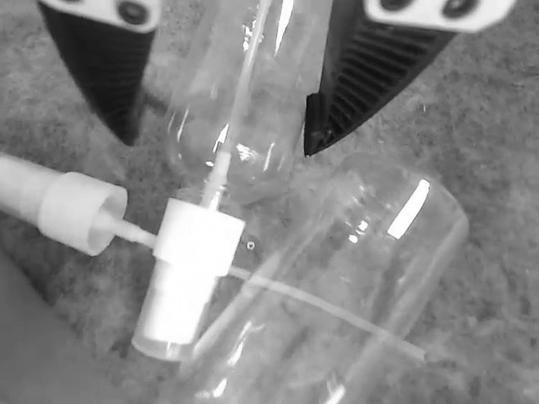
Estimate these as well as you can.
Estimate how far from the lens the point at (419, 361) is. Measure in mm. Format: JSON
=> {"result_mm": 119}
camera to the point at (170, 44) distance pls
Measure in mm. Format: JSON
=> {"result_mm": 160}
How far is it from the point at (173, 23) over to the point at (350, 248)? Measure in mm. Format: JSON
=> {"result_mm": 119}
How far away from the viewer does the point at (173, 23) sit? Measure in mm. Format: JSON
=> {"result_mm": 162}
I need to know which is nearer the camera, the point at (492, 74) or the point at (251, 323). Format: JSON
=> {"result": "point at (251, 323)"}
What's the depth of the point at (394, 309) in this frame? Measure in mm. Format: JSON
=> {"result_mm": 125}
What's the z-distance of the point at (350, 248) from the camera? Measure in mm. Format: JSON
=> {"result_mm": 132}
